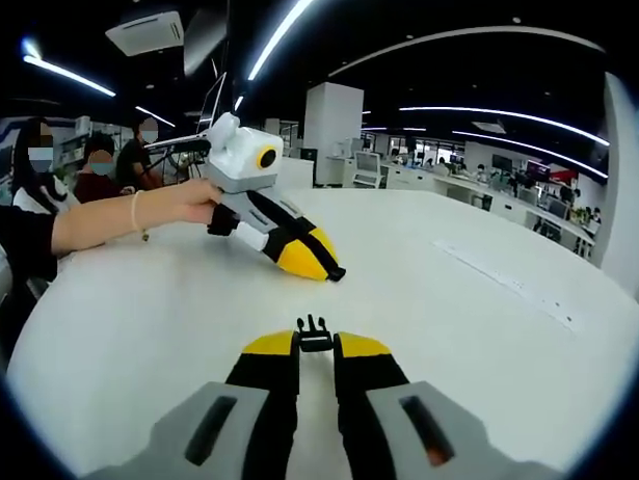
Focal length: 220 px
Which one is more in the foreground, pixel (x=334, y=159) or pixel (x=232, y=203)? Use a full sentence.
In this photo, of pixel (x=334, y=159) and pixel (x=232, y=203), the one closer to the camera is pixel (x=232, y=203).

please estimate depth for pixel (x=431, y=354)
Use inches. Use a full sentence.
Pixel (x=431, y=354) is at a depth of 5.0in.

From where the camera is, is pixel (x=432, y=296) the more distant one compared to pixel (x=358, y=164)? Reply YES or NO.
NO.

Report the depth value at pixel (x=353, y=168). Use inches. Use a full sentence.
Measured from the camera, pixel (x=353, y=168) is 143.2in away.

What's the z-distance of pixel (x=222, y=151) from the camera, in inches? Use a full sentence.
Relative to the camera, pixel (x=222, y=151) sits at a depth of 7.9in.

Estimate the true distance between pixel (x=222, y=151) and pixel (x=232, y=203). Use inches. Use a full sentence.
The distance of pixel (x=222, y=151) from pixel (x=232, y=203) is about 2.3in.

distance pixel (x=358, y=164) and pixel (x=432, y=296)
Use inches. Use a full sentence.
The actual distance between pixel (x=358, y=164) and pixel (x=432, y=296) is close to 139.0in.

